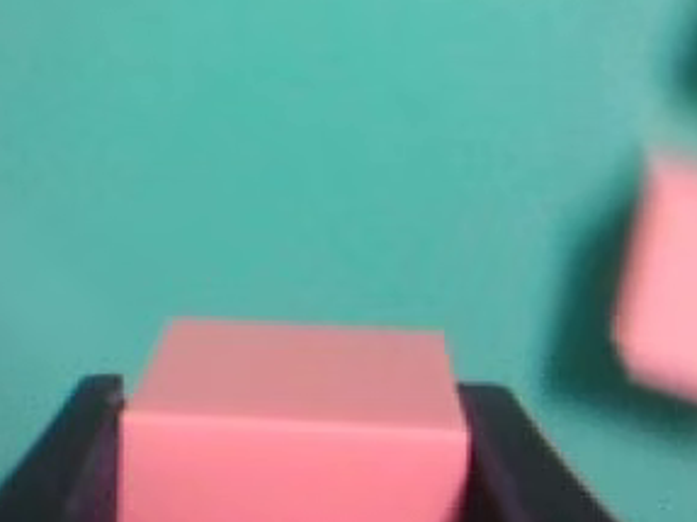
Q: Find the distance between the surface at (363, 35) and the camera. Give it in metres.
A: 0.222 metres
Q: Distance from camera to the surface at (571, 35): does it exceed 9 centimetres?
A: Yes
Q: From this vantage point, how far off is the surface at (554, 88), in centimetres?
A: 21.7 centimetres
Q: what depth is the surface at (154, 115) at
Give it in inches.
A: 9.3 inches
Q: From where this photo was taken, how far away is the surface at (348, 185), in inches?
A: 9.1 inches
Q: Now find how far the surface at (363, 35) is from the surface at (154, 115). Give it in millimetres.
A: 46 millimetres
